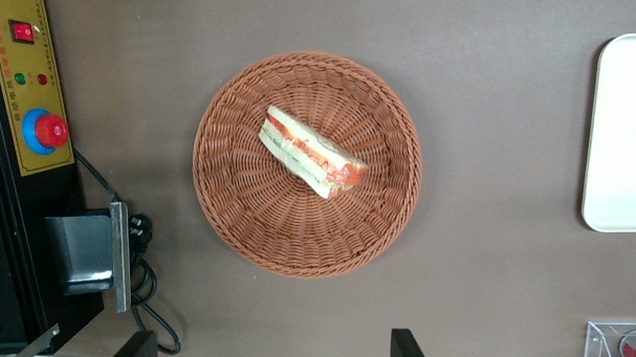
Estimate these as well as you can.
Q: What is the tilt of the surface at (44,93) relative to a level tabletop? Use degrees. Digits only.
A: 88
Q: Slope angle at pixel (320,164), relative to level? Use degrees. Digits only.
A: 41
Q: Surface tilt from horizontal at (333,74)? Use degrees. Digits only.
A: 61
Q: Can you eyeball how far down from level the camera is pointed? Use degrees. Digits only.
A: 78
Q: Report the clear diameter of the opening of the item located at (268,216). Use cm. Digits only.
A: 27.3
